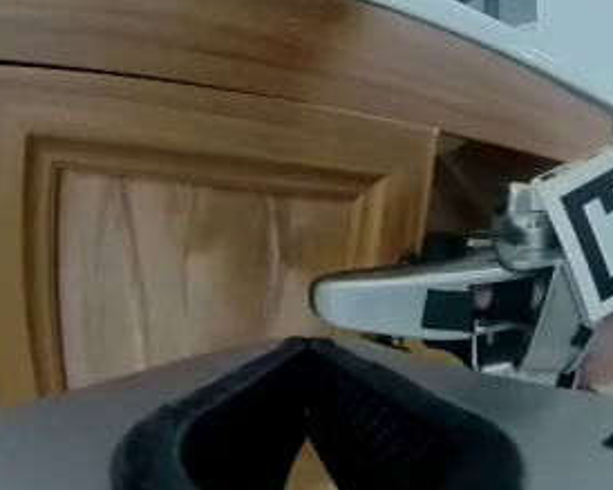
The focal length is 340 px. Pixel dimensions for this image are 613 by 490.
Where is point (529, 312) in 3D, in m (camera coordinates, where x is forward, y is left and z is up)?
(0.155, -0.110, -0.037)

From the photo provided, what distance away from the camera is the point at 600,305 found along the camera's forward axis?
130 mm

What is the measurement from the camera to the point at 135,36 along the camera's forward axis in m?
0.139

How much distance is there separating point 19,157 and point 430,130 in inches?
9.69

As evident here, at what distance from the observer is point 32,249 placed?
157mm

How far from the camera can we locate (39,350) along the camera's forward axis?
0.569 ft

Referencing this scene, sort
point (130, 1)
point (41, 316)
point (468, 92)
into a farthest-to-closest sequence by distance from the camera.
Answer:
1. point (468, 92)
2. point (41, 316)
3. point (130, 1)

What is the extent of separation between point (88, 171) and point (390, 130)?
0.584 ft

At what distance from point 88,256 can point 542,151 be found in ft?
1.164

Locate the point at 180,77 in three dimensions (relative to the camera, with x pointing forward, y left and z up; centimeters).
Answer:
(15.4, 6.7, 8.5)

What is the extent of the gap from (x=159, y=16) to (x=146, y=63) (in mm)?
26

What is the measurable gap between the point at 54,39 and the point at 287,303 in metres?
0.202

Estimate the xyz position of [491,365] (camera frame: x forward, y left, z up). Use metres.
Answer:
(0.174, -0.100, -0.070)

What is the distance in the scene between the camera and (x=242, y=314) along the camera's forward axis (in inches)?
8.30

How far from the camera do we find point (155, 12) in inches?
5.43

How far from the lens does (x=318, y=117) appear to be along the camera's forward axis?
183 mm

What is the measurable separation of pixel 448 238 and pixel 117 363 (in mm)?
228

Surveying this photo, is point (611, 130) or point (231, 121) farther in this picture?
point (611, 130)

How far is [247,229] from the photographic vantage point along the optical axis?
196 mm

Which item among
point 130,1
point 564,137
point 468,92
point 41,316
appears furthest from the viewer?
point 564,137

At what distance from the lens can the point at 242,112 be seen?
6.67 inches

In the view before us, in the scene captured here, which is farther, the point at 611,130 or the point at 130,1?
the point at 611,130

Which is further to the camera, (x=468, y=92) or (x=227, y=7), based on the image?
(x=468, y=92)
